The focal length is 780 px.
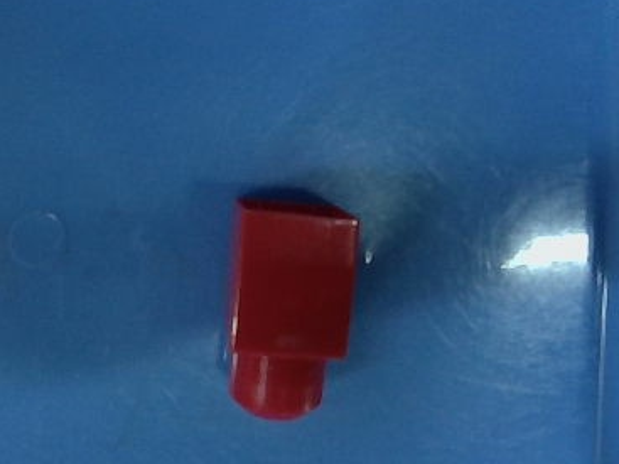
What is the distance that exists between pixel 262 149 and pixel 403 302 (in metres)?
0.064

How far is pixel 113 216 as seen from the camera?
0.221 m

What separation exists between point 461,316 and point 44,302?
0.410 feet

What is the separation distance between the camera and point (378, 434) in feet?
0.802

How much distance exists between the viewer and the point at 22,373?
0.732 feet

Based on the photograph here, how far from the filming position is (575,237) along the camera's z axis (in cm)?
24.6

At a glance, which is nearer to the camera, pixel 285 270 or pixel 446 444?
pixel 285 270

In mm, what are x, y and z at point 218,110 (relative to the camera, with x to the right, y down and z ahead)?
(-26, -35, 222)

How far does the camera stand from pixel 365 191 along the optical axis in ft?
0.764

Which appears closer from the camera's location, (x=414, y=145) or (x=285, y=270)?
(x=285, y=270)

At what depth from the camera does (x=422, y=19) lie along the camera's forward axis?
9.00 inches

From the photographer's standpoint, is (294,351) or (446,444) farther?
(446,444)

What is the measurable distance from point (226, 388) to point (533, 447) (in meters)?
0.101

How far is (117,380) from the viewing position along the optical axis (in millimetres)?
228

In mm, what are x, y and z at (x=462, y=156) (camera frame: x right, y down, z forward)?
(46, -23, 236)

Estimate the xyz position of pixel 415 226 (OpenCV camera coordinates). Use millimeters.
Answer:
(32, -2, 237)

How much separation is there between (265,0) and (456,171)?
7.6 cm

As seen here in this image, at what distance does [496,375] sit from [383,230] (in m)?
0.060

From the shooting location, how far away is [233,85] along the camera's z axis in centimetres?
22.2

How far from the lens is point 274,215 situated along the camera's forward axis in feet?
0.660

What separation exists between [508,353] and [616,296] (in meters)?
0.038
